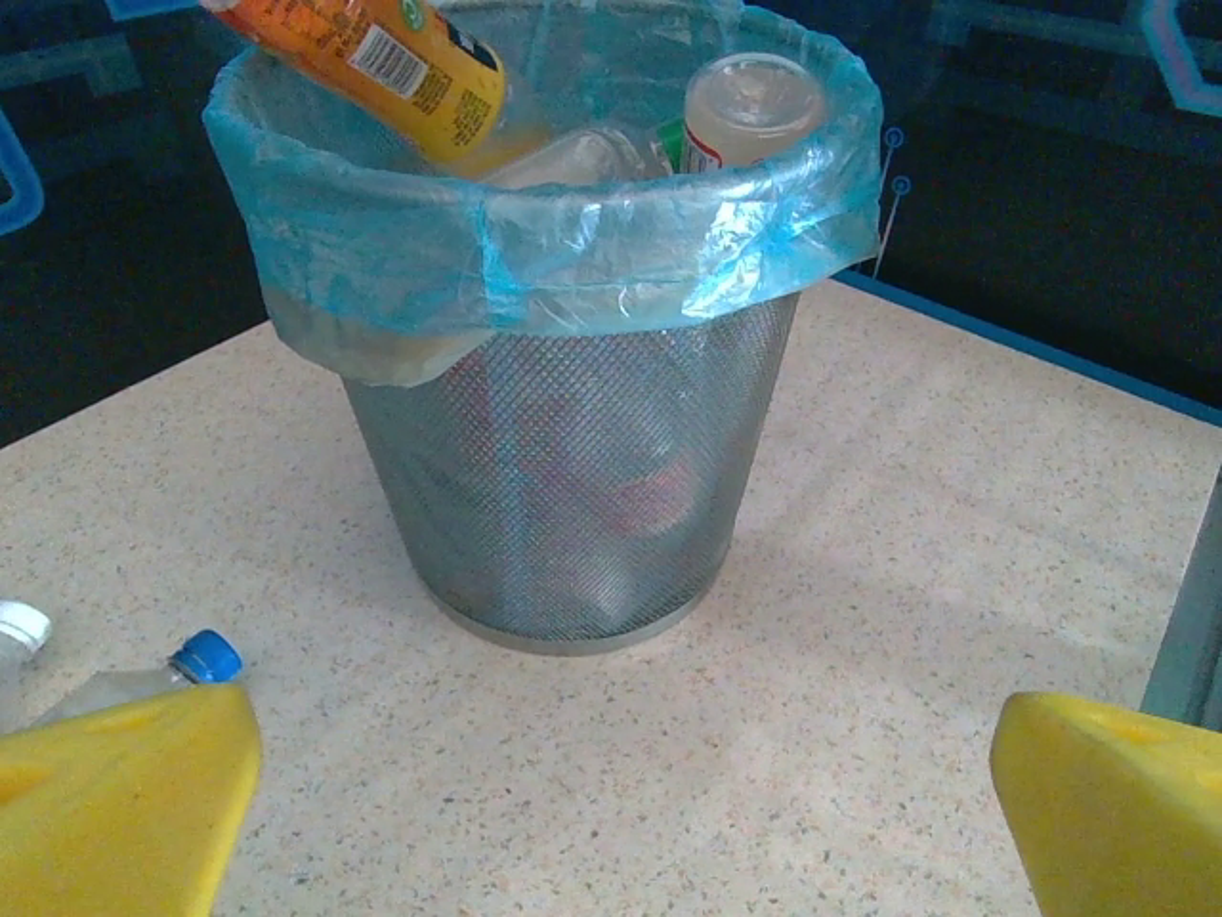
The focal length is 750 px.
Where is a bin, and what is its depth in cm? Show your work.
Pixel: (554, 354)
Edges: (338, 374), (878, 241)
Apparent size = √((878 - 338)² + (374 - 241)²) = 556 px
True size ≈ 20.8 cm
Depth = focal length × true size / apparent size = 750 × 20.8 / 556 = 28.1 cm
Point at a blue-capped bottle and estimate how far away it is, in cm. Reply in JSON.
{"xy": [205, 660], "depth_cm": 38.0}
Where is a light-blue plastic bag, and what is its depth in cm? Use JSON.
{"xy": [379, 256], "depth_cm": 23.1}
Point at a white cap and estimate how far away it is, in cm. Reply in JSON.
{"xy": [23, 621], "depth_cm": 38.9}
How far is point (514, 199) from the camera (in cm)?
21.4
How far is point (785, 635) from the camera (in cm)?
43.8
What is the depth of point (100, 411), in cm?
57.5
